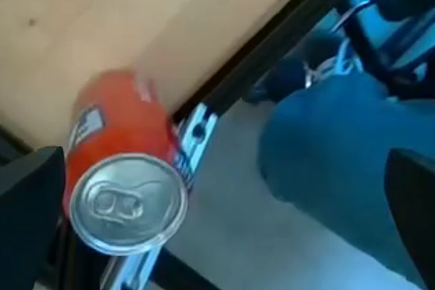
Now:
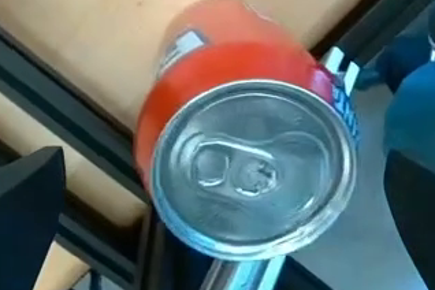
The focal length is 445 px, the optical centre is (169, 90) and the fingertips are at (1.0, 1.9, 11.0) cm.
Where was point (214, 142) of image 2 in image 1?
[108, 187]
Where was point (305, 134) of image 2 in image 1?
[159, 183]
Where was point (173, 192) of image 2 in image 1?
[83, 216]
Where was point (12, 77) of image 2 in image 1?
out of view
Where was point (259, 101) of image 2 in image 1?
[134, 165]
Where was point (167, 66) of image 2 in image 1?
[80, 138]
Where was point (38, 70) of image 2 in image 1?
out of view
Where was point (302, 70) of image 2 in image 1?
[159, 147]
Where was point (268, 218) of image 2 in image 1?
[138, 230]
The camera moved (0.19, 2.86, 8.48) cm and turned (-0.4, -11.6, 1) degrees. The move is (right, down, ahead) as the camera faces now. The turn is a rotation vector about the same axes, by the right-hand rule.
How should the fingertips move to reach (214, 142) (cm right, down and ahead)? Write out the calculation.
In image 1: (108, 187)
Lens distortion: small
With the camera's turn undone = (108, 187) rotated by (0.4, 11.6, -1) degrees = (200, 183)
Disparity in y = 183 - 142 = 41 px
Pixels from centre = 183 - 90 = 93 px
Depth = (focal length * move down - pixels from centre * move ahead) / disparity = (445 * 2.86 - 93 * 8.48) / 41 = (1272.7 - 788.64) / 41 = 484.06 / 41 = 11.8 cm
Right of the camera = (x - centre x) * depth / focal length = (214 - 169) * 11.8 / 445 = 1.2 cm
Down from the camera = (y - centre y) * depth / focal length = (142 - 90) * 11.8 / 445 = 1.4 cm
Offset = (right, down, depth) - fingertips = (1.2, 1.4, 11.8) - (1.0, 1.9, 11.0) = (0.2, -0.5, 0.8) cm
Between the fingers? maybe
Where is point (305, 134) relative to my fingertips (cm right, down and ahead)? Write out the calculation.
In image 1: (159, 183)
Lens distortion: small
With the camera's turn undone = (159, 183) rotated by (0.4, 11.6, -1) degrees = (252, 181)
Disparity in x = 252 - 305 = -53 px
Pixels from centre = 252 - 169 = 83 px
Depth = (focal length * move right - pixels from centre * move ahead) / disparity = (445 * 0.19 - 83 * 8.48) / (-53) = (84.55 - 703.84) / (-53) = -619.29 / (-53) = 11.7 cm
Right of the camera = (x - centre x) * depth / focal length = (305 - 169) * 11.7 / 445 = 3.6 cm
Down from the camera = (y - centre y) * depth / focal length = (134 - 90) * 11.7 / 445 = 1.2 cm
Offset = (right, down, depth) - fingertips = (3.6, 1.2, 11.7) - (1.0, 1.9, 11.0) = (2.6, -0.7, 0.7) cm
Between the fingers? maybe
